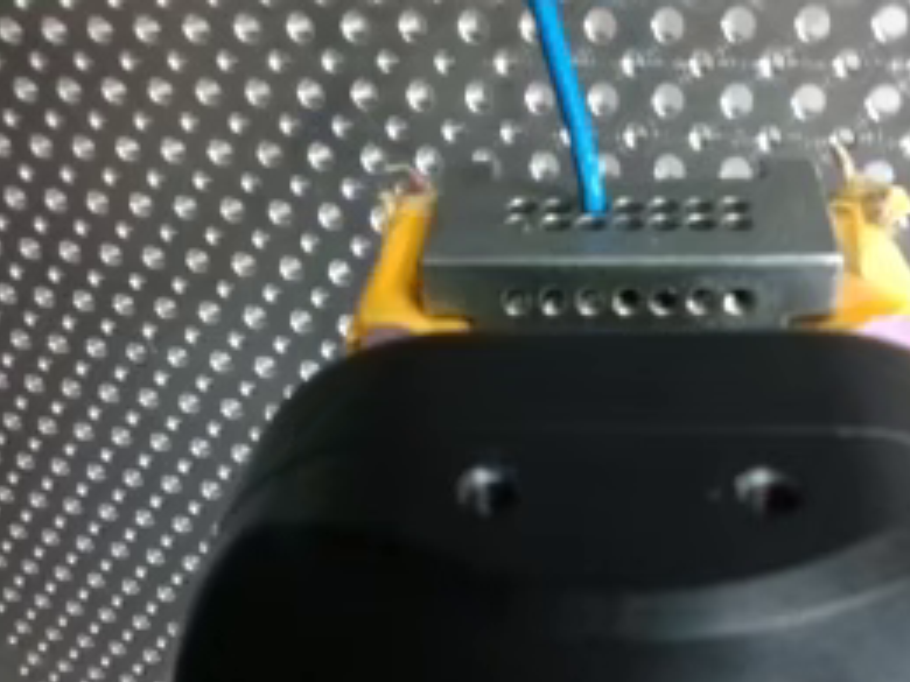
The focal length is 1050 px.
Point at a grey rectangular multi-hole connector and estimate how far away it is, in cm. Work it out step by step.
Position in the image: (708, 253)
Edges: (428, 244), (838, 244)
Apparent size = 838 - 428 = 410 px
True size ≈ 4.7 cm
Depth = focal length * true size / apparent size = 1050 * 4.7 / 410 = 12.0 cm
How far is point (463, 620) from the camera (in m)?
0.069
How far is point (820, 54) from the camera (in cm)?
28.5
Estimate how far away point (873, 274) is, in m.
0.124
